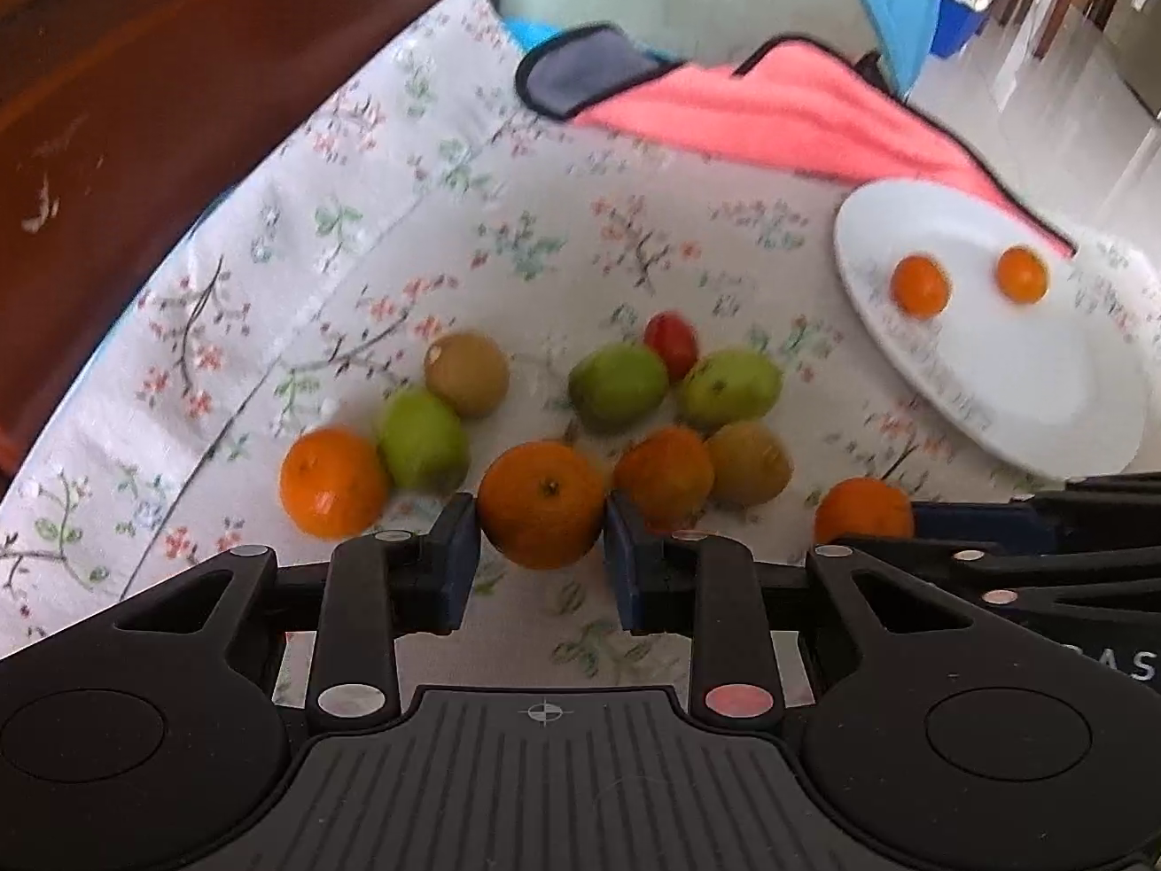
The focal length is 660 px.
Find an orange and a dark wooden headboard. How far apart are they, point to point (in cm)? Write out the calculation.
Orange: pixel (543, 497), depth ~ 14.2 cm
Dark wooden headboard: pixel (66, 61), depth ~ 14.5 cm
Difference across the image ~ 18.5 cm
Depth difference = 14.5 - 14.2 = 0.3 cm
Distance = sqrt(difference across the image**2 + depth difference**2) = sqrt(18.5**2 + 0.3**2) = 18.5 cm
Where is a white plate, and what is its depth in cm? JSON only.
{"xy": [1045, 385], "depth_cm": 26.6}
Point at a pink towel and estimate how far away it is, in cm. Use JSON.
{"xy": [794, 110], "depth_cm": 34.7}
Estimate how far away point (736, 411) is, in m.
0.22
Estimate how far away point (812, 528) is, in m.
0.21
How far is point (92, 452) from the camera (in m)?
0.18
